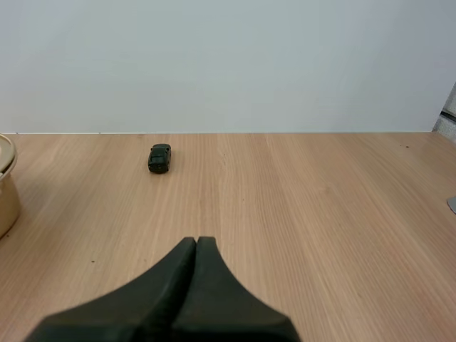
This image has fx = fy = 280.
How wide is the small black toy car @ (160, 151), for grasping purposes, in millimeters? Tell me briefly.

The small black toy car @ (160, 151) measures 30mm across.

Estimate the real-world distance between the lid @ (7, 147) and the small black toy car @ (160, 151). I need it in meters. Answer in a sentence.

The lid @ (7, 147) and the small black toy car @ (160, 151) sit about 0.172m from each other.

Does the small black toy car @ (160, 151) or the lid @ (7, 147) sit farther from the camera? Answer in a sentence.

Ranking the small black toy car @ (160, 151) and the lid @ (7, 147) by depth, the farther comes out as the small black toy car.

